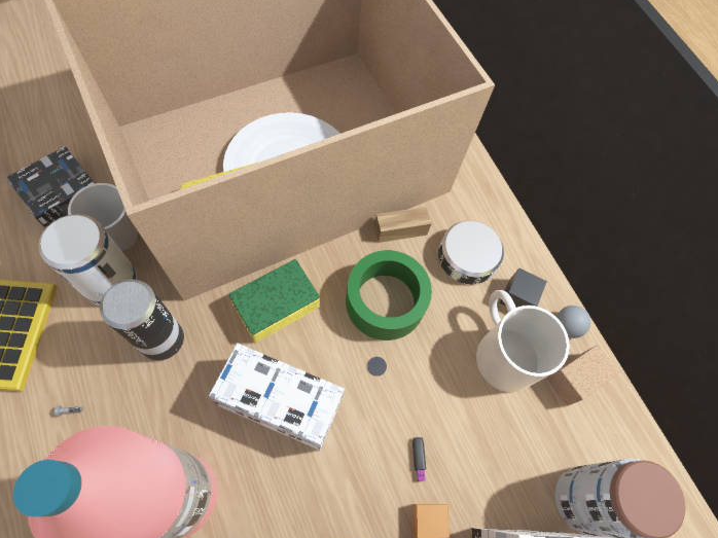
Question: What distance separates the bottle at pixel <113, 495> from the coin at pixel <377, 366>, in cm?
Answer: ~36.3 centimetres

Question: What's the distance from my viewpoint to the ball at pixel <574, 321>, in cm?
Answer: ~66.1 centimetres

Question: At what distance from the camera does the bottle at pixel <113, 495> appear, in cm?
Answer: ~34.5 centimetres

Question: Where along the depth axis is the point at <34, 470>, counting from the camera, in cm?
Answer: ~30.9 centimetres

Question: I'd like to know the distance between the ball at pixel <574, 321> and the plug at pixel <419, 458>. I need it in cm.
Answer: ~25.9 centimetres

Question: Of the two, the coin at pixel <377, 366> and the point at <459, 14>, which one is farther back?
Answer: the point at <459, 14>

Question: I'd like the distance from the camera to the plug at pixel <419, 458>. I need it in cm.
Answer: ~61.2 centimetres

